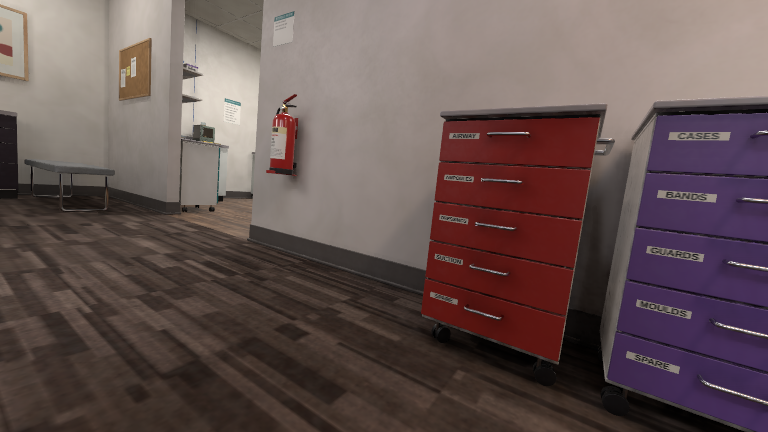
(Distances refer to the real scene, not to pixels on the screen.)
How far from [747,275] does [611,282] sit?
1.283 ft

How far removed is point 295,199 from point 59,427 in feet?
5.243

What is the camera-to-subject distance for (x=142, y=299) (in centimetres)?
123.1

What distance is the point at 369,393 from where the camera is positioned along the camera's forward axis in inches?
32.20

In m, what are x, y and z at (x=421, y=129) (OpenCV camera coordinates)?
(0.194, -0.446, 1.581)

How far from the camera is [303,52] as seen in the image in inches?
80.11

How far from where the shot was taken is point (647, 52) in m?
1.087

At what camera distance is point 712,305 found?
0.695 metres

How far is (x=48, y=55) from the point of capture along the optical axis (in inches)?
141.35

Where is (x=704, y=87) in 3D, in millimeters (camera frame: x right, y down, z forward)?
(1059, -424, 1012)

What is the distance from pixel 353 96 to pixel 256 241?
4.346ft

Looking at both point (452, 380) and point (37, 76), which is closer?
point (452, 380)

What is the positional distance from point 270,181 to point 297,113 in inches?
21.31

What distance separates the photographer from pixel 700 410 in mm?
711

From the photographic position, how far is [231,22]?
479.5cm

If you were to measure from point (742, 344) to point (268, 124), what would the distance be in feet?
8.119

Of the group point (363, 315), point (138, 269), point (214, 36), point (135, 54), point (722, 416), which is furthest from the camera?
point (214, 36)

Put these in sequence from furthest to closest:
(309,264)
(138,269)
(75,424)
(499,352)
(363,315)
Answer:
(309,264), (138,269), (363,315), (499,352), (75,424)

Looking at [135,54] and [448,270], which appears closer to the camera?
[448,270]

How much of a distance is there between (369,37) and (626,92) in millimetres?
1280

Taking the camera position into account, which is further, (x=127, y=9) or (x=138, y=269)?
(x=127, y=9)

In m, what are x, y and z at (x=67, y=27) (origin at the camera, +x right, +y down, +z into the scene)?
(-3.807, -2.267, 3.683)

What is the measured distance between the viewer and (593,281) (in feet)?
3.926
